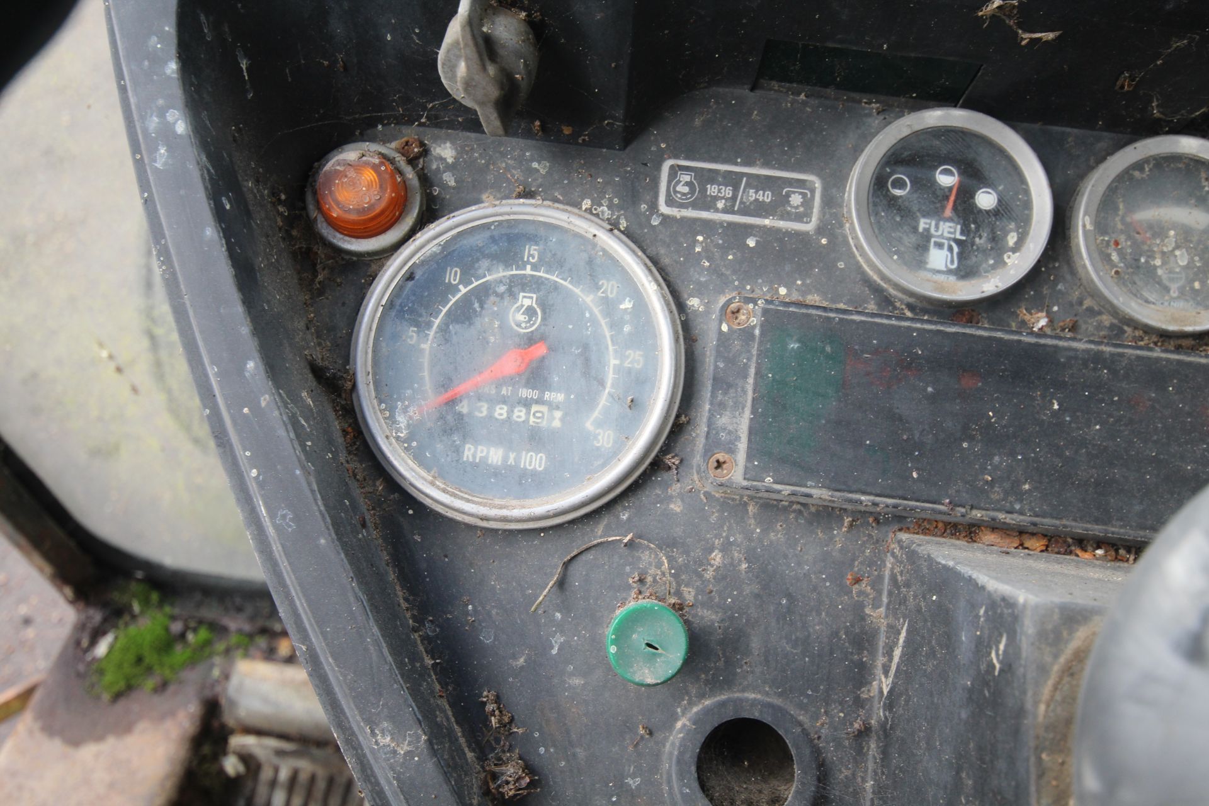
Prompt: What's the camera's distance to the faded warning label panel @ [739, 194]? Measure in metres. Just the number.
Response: 0.319

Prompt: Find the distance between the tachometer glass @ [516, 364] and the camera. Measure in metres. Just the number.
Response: 0.309

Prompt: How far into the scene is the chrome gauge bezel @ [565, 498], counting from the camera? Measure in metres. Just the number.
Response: 0.304

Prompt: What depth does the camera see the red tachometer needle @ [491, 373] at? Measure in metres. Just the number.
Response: 0.310

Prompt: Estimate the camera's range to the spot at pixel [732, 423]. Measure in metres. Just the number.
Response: 0.305

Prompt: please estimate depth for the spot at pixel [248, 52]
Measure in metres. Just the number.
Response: 0.299

